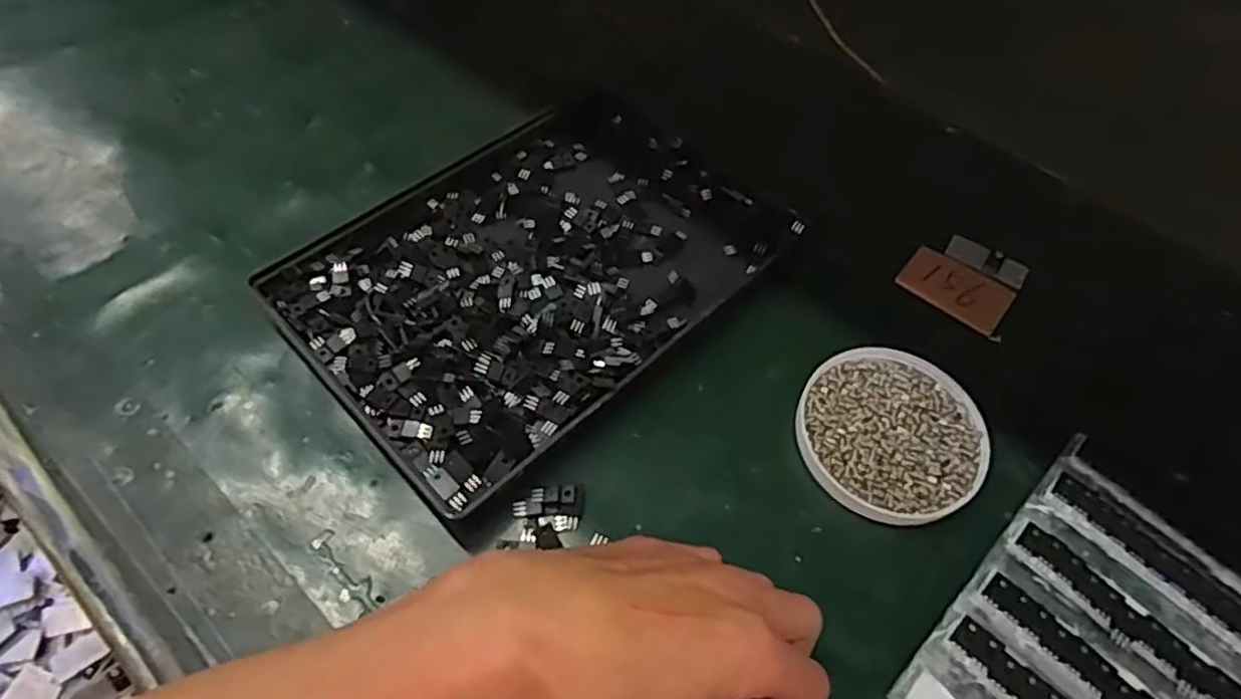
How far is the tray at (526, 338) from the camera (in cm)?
42.5
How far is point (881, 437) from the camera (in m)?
0.373
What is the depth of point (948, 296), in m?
0.448
